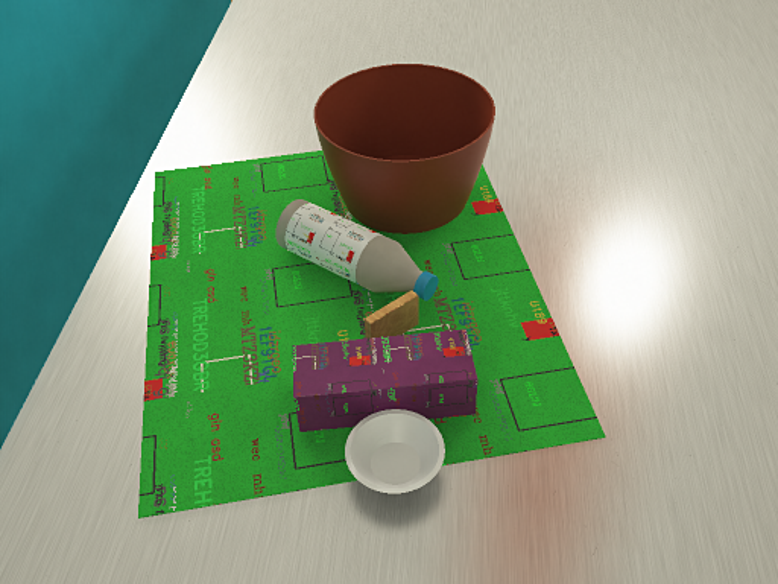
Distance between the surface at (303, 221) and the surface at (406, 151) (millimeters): 246
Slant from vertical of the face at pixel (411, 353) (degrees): 90
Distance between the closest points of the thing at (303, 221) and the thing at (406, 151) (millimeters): 33
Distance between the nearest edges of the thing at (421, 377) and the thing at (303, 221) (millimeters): 76
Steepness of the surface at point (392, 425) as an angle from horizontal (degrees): 52
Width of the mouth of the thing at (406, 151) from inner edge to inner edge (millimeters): 214
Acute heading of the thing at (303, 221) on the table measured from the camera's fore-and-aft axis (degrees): 52
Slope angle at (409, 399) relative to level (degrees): 90
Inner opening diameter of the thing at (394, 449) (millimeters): 82
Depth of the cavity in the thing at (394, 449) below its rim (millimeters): 22
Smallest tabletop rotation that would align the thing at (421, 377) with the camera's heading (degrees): 86
